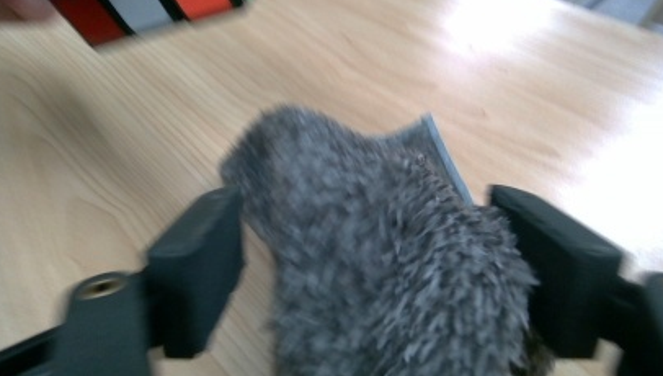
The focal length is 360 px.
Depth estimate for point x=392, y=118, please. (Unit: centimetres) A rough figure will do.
Depth: 23 cm.
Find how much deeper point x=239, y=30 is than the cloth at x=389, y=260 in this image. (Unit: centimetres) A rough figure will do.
By about 21 cm.
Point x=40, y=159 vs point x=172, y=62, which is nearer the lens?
point x=40, y=159
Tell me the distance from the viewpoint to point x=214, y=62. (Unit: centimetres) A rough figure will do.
It's about 26 cm away.
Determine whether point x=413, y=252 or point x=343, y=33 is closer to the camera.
Point x=413, y=252 is closer to the camera.
